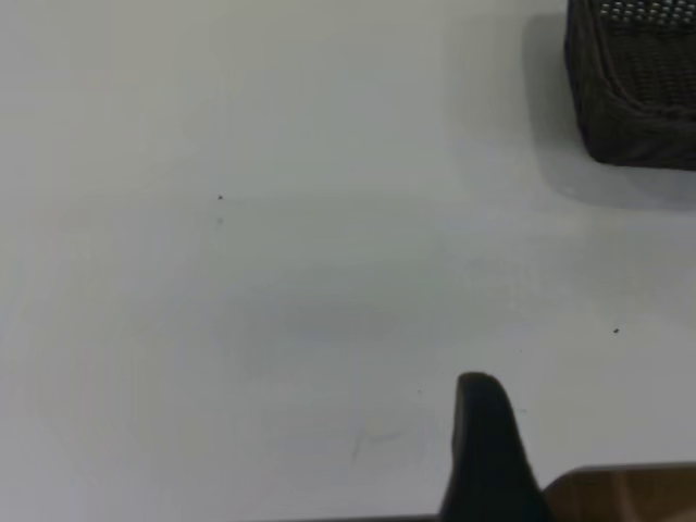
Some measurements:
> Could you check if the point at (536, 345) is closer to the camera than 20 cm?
no
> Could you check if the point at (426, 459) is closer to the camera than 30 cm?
no
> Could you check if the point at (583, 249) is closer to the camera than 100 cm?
yes
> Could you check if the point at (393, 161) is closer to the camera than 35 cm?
no
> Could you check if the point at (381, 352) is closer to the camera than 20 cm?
no
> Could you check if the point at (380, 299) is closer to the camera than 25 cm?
no
